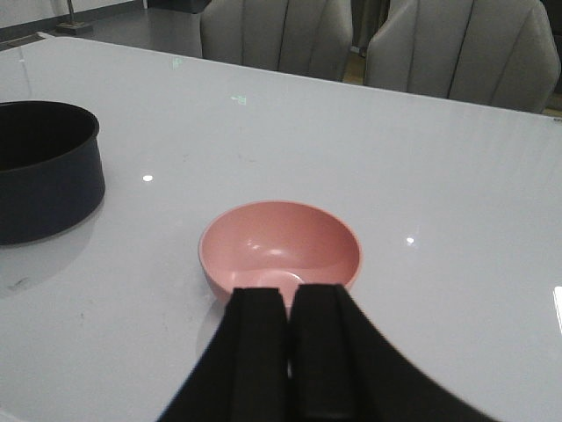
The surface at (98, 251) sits 42 cm from the camera.
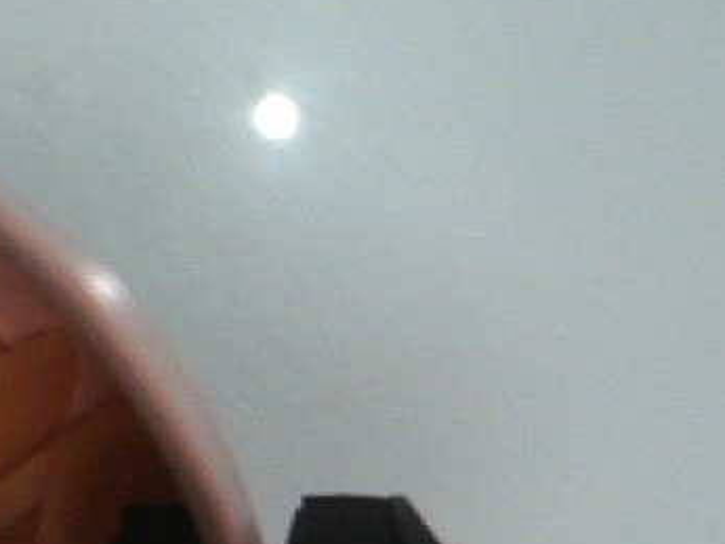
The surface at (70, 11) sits 35 cm from the camera.
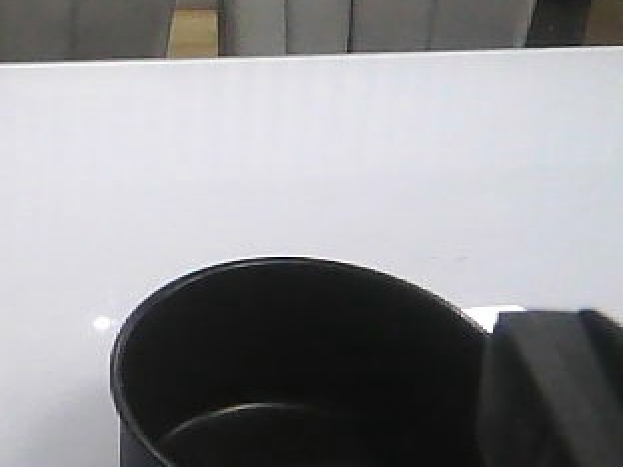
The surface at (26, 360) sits 53 cm from the camera.
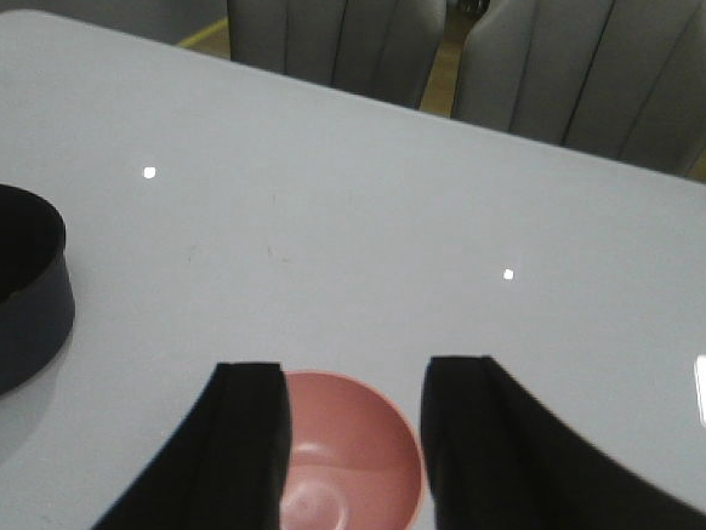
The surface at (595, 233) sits 67 cm from the camera.
